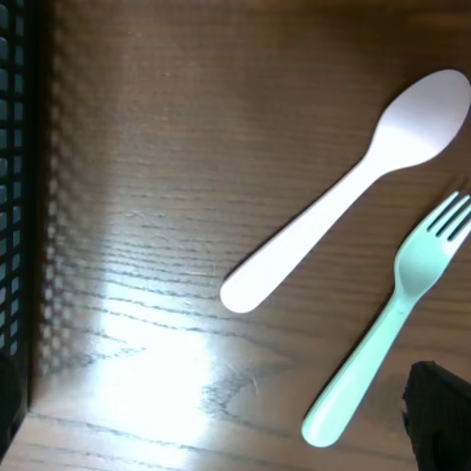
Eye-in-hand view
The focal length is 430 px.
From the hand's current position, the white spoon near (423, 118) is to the right.
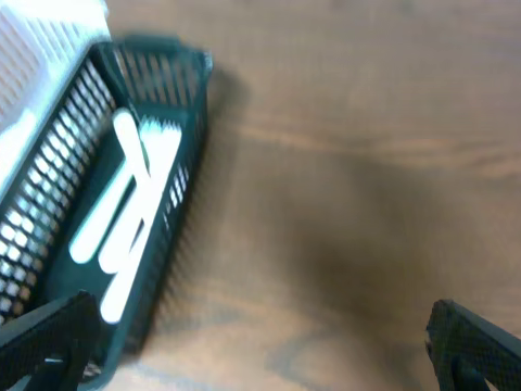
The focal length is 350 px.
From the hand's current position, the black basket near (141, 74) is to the left.
